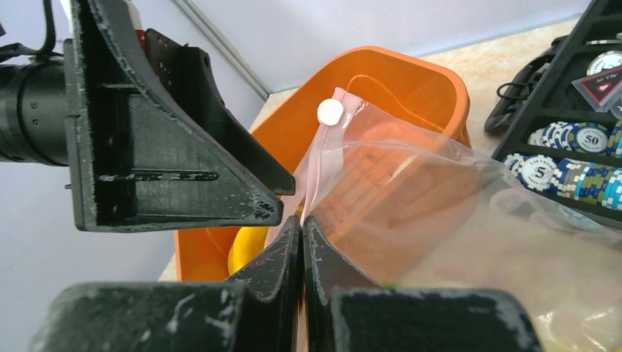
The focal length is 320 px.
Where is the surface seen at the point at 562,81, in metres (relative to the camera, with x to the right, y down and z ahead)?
(0.304, -0.117, 0.378)

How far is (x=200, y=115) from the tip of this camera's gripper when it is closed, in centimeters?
11.4

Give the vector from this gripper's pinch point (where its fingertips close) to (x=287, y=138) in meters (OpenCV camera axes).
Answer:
(-0.034, -0.083, 0.357)

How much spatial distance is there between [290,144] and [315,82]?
105 mm

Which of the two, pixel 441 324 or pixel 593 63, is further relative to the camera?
pixel 593 63

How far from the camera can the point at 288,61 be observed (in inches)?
33.61

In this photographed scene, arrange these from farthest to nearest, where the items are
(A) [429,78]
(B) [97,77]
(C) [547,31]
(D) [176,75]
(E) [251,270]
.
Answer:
(C) [547,31] → (A) [429,78] → (D) [176,75] → (B) [97,77] → (E) [251,270]

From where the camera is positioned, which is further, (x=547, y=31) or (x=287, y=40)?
(x=287, y=40)

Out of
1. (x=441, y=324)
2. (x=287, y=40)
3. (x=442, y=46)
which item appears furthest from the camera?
(x=287, y=40)

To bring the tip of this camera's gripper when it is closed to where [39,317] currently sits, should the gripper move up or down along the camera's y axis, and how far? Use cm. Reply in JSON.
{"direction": "down", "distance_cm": 25.5}

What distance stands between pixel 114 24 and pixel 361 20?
0.634 metres

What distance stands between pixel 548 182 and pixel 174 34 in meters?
0.849

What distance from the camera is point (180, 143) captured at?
0.139 meters

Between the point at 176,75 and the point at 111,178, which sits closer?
the point at 111,178

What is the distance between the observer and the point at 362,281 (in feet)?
0.256

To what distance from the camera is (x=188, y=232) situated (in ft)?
1.510

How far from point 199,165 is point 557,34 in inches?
22.94

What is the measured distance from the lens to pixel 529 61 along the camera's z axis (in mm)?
478

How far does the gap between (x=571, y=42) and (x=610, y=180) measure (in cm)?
22.2

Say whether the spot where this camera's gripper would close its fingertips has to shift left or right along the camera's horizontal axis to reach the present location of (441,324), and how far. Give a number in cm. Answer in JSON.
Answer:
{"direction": "right", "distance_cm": 1.7}

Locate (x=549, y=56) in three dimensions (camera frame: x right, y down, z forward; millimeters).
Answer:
(311, -160, 409)

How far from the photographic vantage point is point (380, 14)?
2.086 ft

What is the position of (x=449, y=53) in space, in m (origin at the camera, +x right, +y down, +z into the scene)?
(0.263, -0.238, 0.600)

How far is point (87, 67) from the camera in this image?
0.396 feet

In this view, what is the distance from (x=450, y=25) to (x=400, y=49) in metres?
0.115

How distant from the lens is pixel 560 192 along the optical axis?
299 mm

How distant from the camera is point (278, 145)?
0.504m
